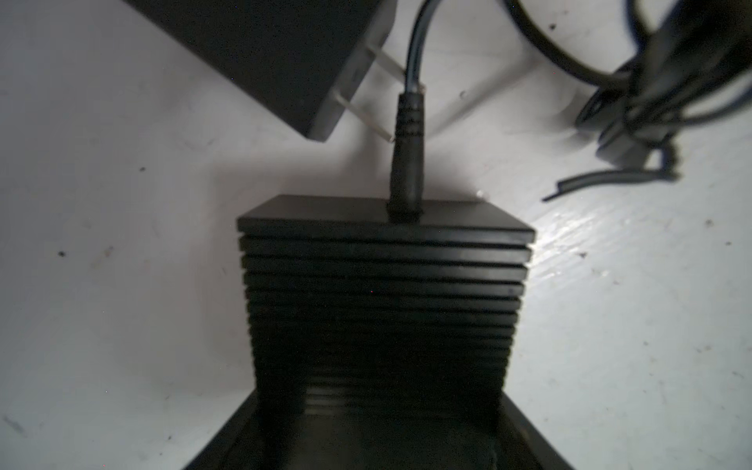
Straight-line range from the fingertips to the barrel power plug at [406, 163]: 7 cm.
